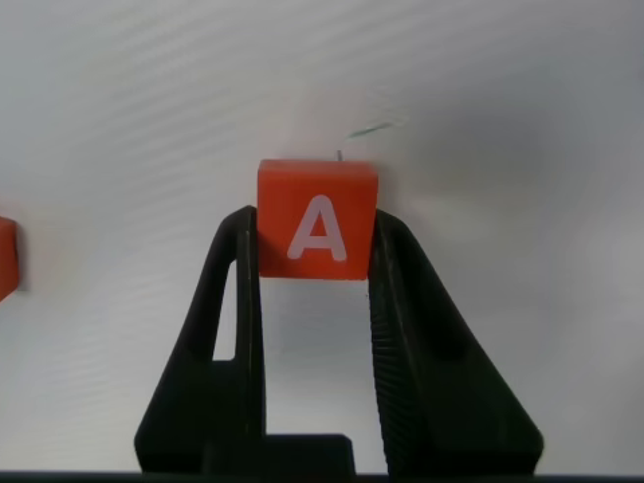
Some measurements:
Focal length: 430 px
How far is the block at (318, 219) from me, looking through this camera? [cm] Roughly 11.0 centimetres.
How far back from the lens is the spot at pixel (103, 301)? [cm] Depth: 15.7 centimetres.
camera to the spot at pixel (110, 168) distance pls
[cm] Roughly 13.5 centimetres.
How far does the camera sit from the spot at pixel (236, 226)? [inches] The spot at pixel (236, 226) sits about 4.4 inches away.
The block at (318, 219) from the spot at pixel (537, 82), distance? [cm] They're about 7.1 centimetres apart.
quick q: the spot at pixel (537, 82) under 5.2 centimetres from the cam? no
